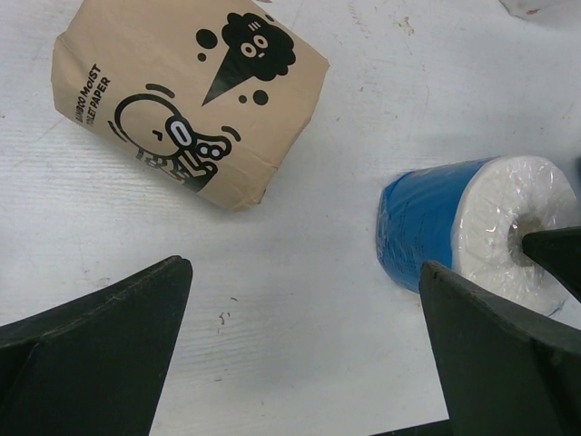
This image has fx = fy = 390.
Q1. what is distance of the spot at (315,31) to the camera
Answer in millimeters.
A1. 310

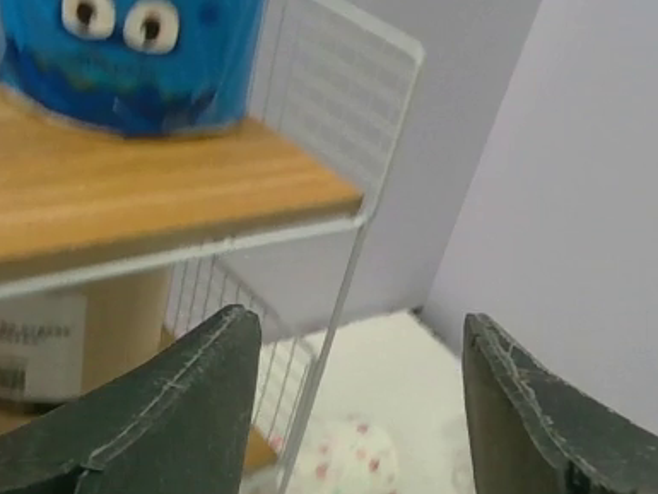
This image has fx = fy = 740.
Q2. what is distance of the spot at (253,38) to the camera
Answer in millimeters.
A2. 333

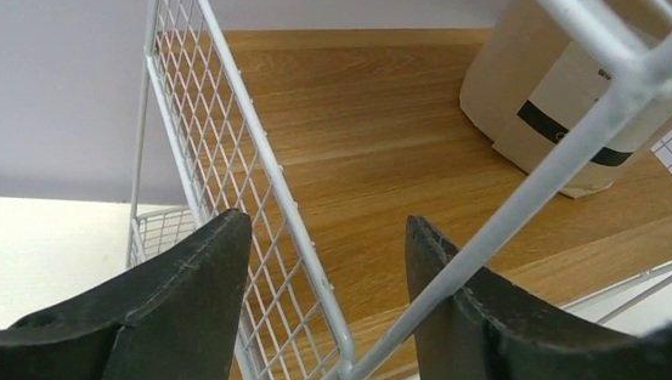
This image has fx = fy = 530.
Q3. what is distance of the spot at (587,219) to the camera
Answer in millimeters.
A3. 280

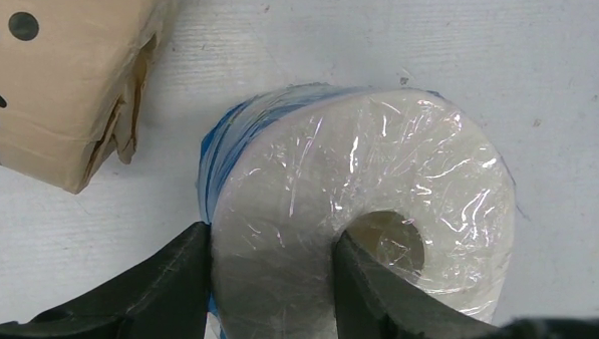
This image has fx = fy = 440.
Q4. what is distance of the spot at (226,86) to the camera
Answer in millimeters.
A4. 230

